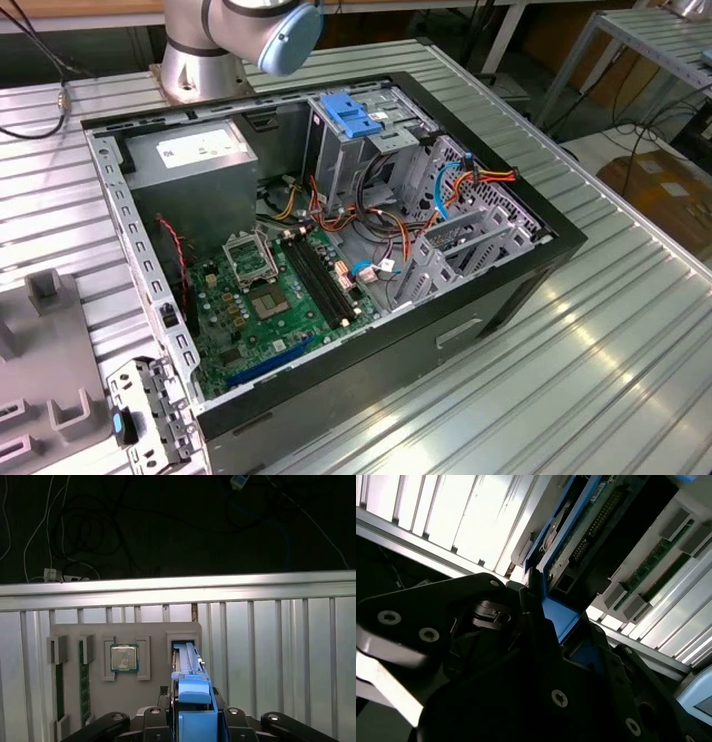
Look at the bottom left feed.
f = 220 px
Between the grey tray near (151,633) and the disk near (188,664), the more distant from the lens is the grey tray.
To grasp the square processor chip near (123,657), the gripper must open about 3.6 centimeters.
